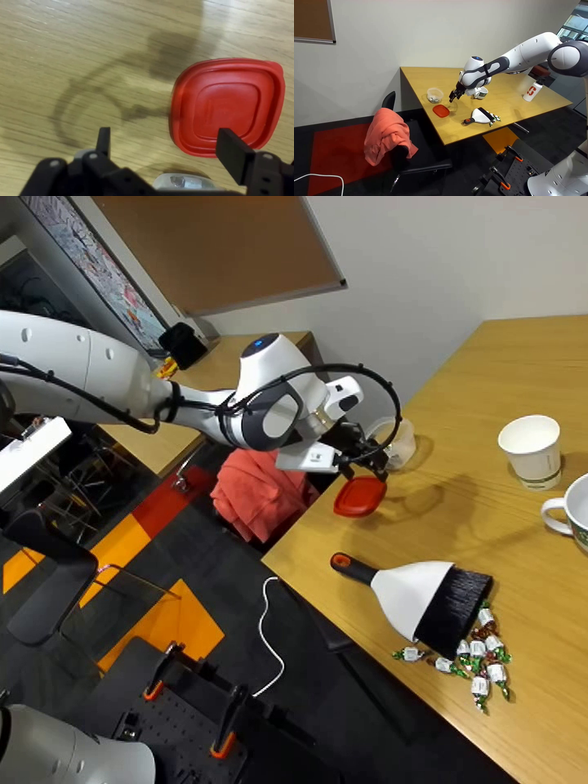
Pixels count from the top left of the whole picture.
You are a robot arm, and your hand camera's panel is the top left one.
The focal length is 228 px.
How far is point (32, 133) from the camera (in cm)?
27.1
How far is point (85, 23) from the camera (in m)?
0.217
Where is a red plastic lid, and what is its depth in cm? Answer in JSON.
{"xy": [228, 106], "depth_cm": 24.6}
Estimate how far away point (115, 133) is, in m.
0.269
